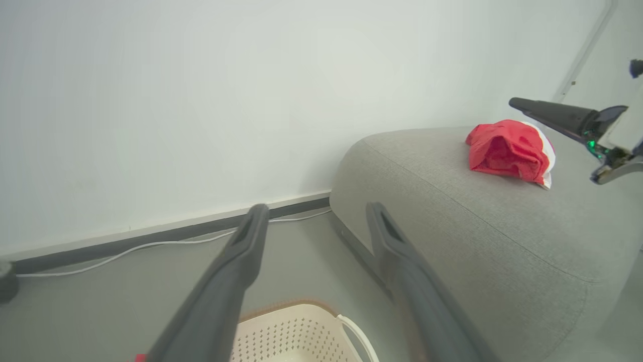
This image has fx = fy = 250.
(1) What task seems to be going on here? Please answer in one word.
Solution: Tidying
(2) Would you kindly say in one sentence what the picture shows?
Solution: A gripper's two dark fingers are in the foreground above a pale perforated basket, with a crumpled red and white cloth on grey upholstered furniture and part of another robotic gripper at the right.
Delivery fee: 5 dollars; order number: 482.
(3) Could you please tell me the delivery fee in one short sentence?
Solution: The delivery fee is 5 dollars.
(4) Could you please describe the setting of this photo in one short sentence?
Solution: It is an indoor room with a plain white wall, a grey floor and a grey upholstered piece of furniture.
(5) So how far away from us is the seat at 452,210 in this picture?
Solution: About 434 millimetres.
